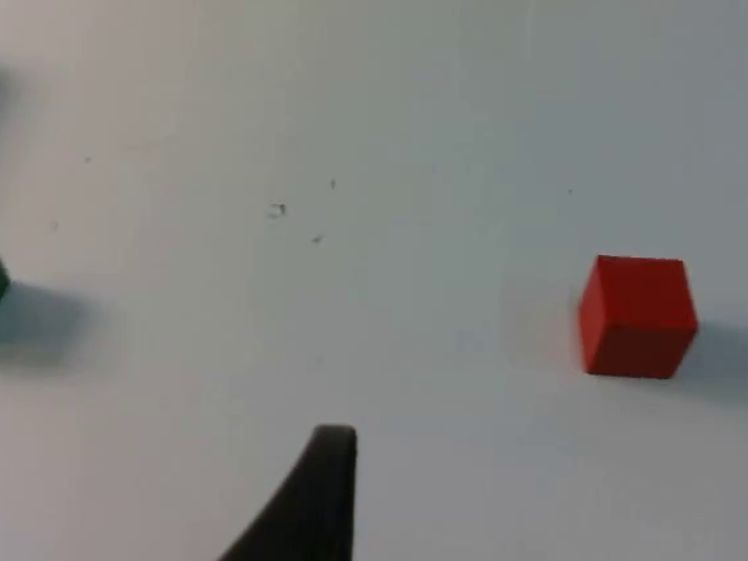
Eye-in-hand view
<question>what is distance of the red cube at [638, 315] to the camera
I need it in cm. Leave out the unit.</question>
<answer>43.1</answer>
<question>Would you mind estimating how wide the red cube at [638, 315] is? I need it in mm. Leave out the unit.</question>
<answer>71</answer>
